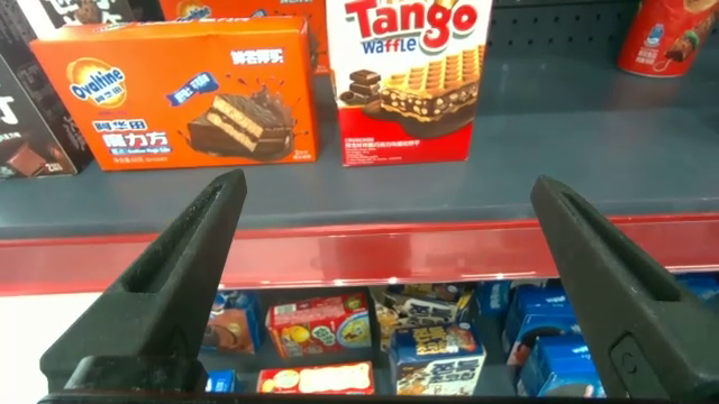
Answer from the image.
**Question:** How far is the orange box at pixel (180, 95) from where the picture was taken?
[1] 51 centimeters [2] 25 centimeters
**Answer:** [2]

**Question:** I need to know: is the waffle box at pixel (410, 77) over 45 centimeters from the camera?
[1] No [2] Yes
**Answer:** [1]

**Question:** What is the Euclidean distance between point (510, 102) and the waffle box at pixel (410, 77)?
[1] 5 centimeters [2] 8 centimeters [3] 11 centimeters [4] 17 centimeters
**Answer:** [4]

